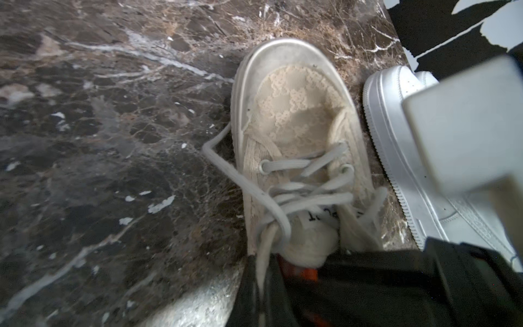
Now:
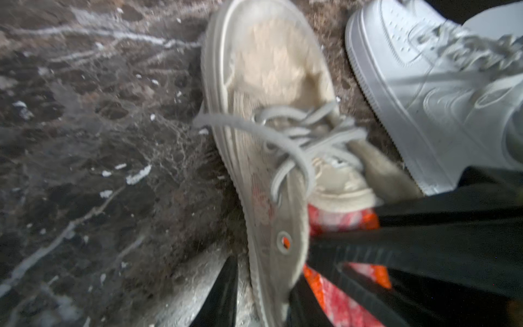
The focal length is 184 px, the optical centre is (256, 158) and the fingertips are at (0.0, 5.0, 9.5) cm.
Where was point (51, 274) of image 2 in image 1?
[51, 307]
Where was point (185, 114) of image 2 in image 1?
[214, 147]
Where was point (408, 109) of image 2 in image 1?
[416, 172]
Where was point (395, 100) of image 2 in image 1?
[405, 161]
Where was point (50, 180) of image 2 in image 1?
[72, 199]
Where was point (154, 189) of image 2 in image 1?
[174, 221]
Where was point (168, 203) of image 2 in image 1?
[185, 239]
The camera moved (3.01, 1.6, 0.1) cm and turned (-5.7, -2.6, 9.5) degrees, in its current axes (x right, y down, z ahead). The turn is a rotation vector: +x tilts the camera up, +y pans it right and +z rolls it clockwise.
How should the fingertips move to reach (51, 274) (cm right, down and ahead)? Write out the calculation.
In image 1: (51, 307)
Lens distortion: small
With the camera's turn undone = (51, 307) rotated by (5.7, 2.6, -9.5) degrees = (105, 300)
Shift in x = 105 − 51 = 54 px
Pixels from centre = 105 − 256 = -151 px
Depth = (focal length × move right − pixels from centre × move ahead) ÷ shift = (184 × 3.01 − (-151) × 0.1) ÷ 54 = (553.84 − (-15.1)) ÷ 54 = 568.94 ÷ 54 = 10.5 cm
Right of the camera ≈ -11.8 cm
Down from the camera ≈ 6.2 cm
From the fingertips = (right, down, depth) − fingertips = (-11.8, 6.2, 10.5) − (0.0, 5.0, 9.5) = (-11.8, 1.2, 1.0) cm
Between the fingers? no
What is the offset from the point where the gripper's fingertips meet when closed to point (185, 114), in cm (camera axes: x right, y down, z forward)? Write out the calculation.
In image 1: (214, 147)
Lens distortion: small
With the camera's turn undone = (214, 147) rotated by (5.7, 2.6, -9.5) degrees = (220, 135)
Shift in x = 220 − 185 = 35 px
Pixels from centre = 220 − 256 = -36 px
Depth = (focal length × move right − pixels from centre × move ahead) ÷ shift = (184 × 3.01 − (-36) × 0.1) ÷ 35 = (553.84 − (-3.6)) ÷ 35 = 557.44 ÷ 35 = 15.9 cm
Right of the camera ≈ -6.1 cm
Down from the camera ≈ -3.5 cm
From the fingertips = (right, down, depth) − fingertips = (-6.1, -3.5, 15.9) − (0.0, 5.0, 9.5) = (-6.1, -8.5, 6.4) cm
Between the fingers? no
